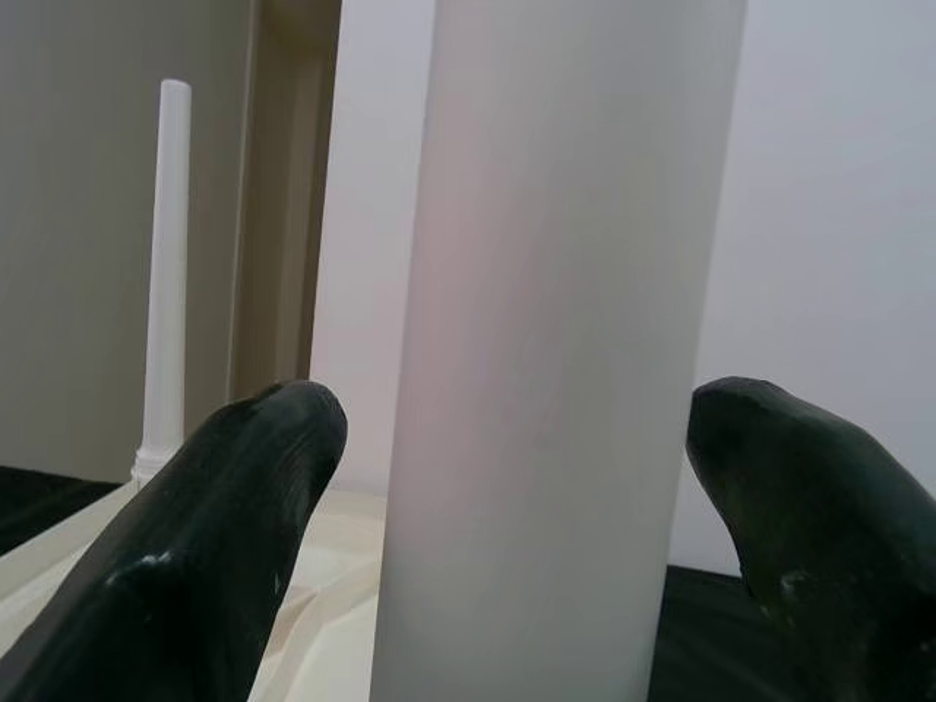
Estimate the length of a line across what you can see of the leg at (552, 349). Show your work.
True size ≈ 4.0 cm
Edge pixels: (404, 335), (695, 364)
Apparent size = √((695 − 404)² + (364 − 335)²) = 292 px
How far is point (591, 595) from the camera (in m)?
0.075
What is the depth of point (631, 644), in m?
0.079
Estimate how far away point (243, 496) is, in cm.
6.4
